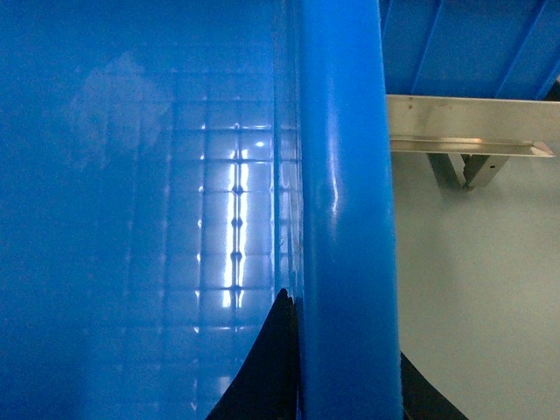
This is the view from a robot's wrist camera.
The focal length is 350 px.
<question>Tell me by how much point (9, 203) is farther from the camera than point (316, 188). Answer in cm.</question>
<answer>15.6 centimetres.</answer>
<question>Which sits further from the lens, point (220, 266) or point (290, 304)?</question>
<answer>Point (220, 266).</answer>
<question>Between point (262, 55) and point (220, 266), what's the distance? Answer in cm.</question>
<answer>14.9 centimetres.</answer>
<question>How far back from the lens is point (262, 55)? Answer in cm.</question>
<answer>24.6 centimetres.</answer>
